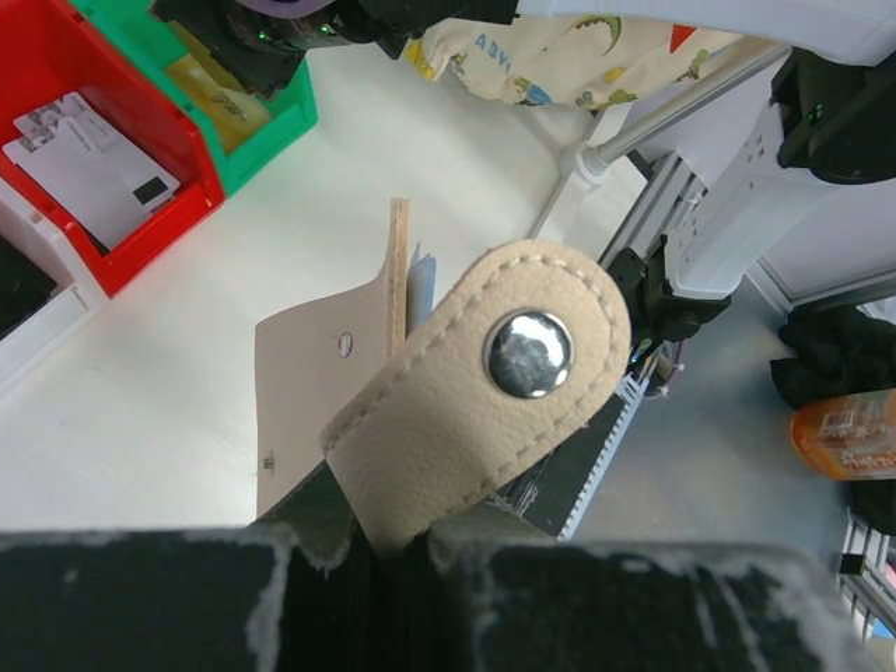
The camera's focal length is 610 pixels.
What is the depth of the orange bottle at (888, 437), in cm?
72.2
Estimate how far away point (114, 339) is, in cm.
44.0
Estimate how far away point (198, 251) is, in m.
0.49
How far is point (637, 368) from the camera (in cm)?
68.5
